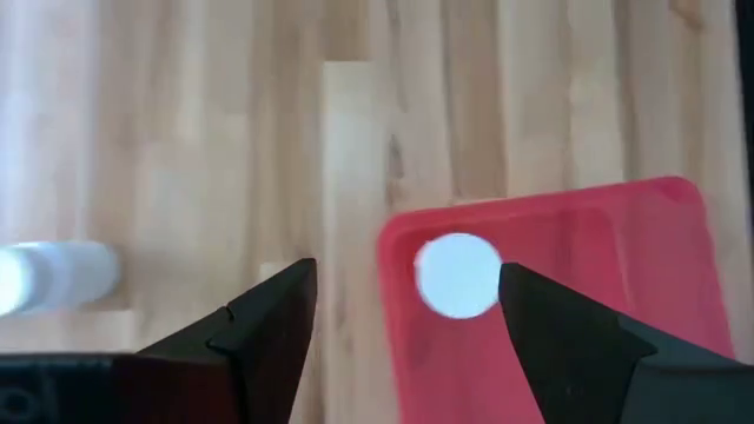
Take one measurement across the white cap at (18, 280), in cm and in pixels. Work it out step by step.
True size ≈ 3.1 cm
Endpoints: (18, 249), (18, 310)
Apparent size = 310 - 249 = 61 px
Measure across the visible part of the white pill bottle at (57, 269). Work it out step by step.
True size ≈ 4.0 cm
Endpoints: (55, 241), (61, 308)
Apparent size = sqrt((61 - 55)^2 + (308 - 241)^2) = 67 px
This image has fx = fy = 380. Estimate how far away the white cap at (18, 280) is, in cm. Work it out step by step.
Distance from the camera = focal length * true size / apparent size = 380 * 3.1 / 61 = 19.3 cm
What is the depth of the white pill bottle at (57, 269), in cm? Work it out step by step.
Distance from the camera = focal length * true size / apparent size = 380 * 4.0 / 67 = 22.7 cm
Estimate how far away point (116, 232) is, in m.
0.261
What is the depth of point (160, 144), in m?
0.266
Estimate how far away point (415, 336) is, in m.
0.265
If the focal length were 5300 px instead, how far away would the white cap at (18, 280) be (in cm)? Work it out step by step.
Distance from the camera = focal length * true size / apparent size = 5300 * 3.1 / 61 = 269.3 cm
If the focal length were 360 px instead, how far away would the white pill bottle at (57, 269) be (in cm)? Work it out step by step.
Distance from the camera = focal length * true size / apparent size = 360 * 4.0 / 67 = 21.5 cm
